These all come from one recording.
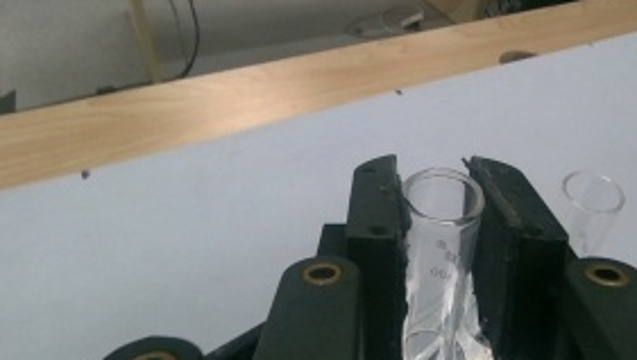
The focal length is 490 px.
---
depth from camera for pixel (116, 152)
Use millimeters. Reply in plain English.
The camera is separated from pixel (116, 152) by 329 mm.
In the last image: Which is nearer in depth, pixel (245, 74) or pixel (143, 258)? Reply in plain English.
When pixel (245, 74) and pixel (143, 258) are compared by distance to the camera, the closer is pixel (143, 258).
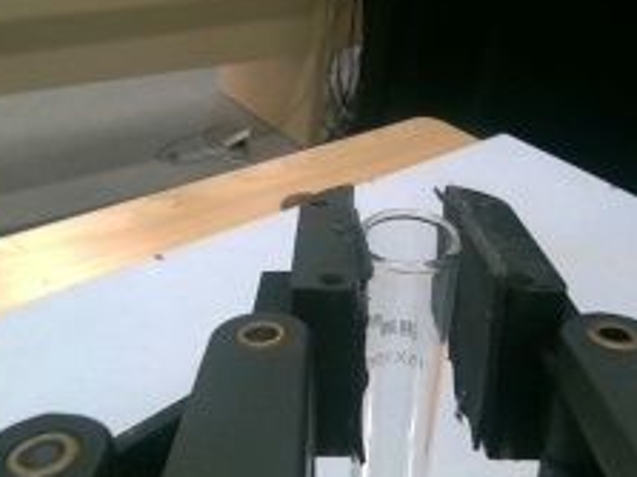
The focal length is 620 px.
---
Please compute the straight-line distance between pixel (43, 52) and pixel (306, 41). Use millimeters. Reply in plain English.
Measured point to point, pixel (43, 52) and pixel (306, 41) are 772 mm apart.
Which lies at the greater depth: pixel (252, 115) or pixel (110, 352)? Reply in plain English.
Checking pixel (252, 115) against pixel (110, 352), the farther from the camera turns out to be pixel (252, 115).
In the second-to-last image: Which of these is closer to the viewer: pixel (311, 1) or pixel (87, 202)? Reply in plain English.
The nearer to the camera, of pixel (311, 1) and pixel (87, 202), is pixel (87, 202).
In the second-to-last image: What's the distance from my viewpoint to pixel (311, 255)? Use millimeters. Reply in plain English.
Along the camera's viewing axis, pixel (311, 255) is 243 mm out.
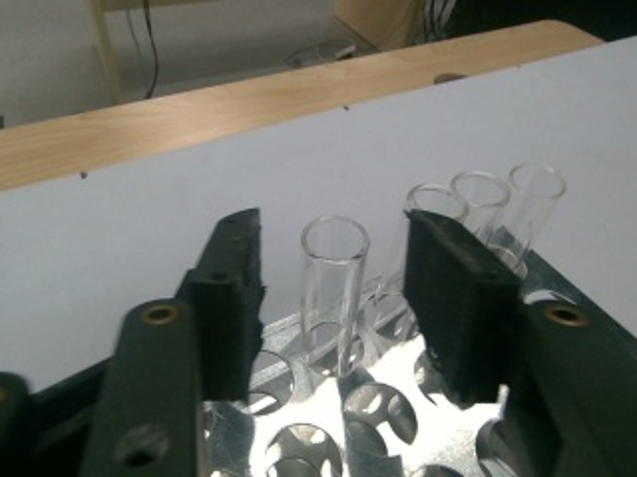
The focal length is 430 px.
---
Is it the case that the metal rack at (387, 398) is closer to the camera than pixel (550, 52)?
yes
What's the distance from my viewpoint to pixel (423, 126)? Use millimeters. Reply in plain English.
Judging by eye, pixel (423, 126) is 346 mm from the camera.
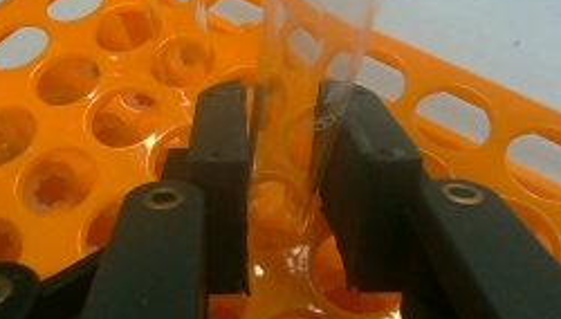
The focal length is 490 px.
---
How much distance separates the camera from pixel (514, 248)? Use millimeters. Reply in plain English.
The camera's distance to pixel (514, 248) comes out to 65 mm.
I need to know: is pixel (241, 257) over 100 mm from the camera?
no
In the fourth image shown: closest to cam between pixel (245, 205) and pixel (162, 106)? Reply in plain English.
Of pixel (245, 205) and pixel (162, 106), the shallower in depth is pixel (245, 205).
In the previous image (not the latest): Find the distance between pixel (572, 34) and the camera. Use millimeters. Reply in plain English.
The camera is separated from pixel (572, 34) by 549 mm.
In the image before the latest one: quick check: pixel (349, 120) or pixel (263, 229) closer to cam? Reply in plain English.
Looking at pixel (349, 120) and pixel (263, 229), the camera sits closer to pixel (263, 229).
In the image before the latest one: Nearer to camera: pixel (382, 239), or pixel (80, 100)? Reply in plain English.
In the depth comparison of pixel (382, 239) and pixel (80, 100), the closer one is pixel (382, 239).
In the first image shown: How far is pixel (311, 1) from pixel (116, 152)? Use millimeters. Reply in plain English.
Between pixel (311, 1) and pixel (116, 152), the distance is 1893 mm.
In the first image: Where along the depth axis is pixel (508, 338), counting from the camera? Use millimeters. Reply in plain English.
The distance from the camera to pixel (508, 338) is 78 mm.
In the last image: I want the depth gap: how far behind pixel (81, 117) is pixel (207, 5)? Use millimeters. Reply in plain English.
The distance from the camera to pixel (207, 5) minus the distance to pixel (81, 117) comes out to 22 mm.
